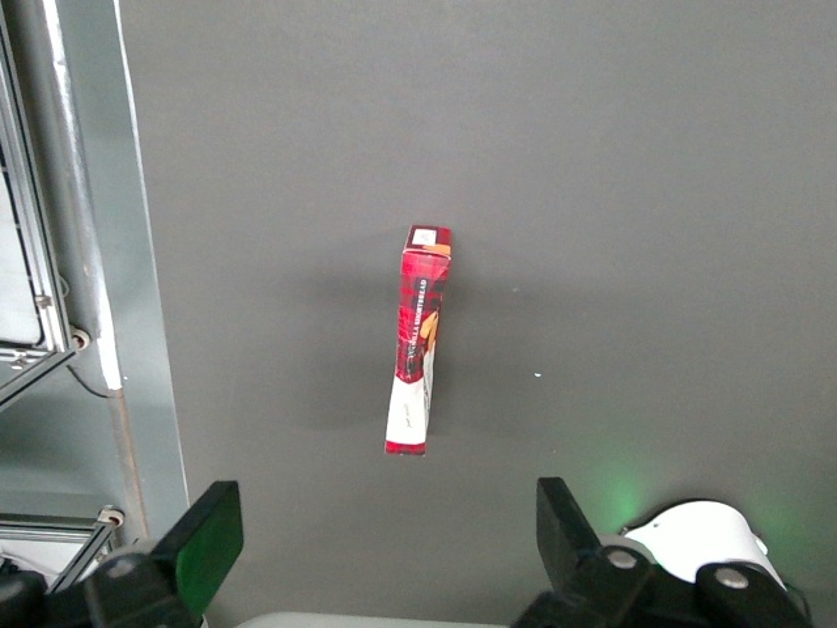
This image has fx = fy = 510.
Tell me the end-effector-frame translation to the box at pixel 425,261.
0.017 meters right, 0.057 meters up and 0.284 meters forward.
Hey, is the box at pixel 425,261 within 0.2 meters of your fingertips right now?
No.
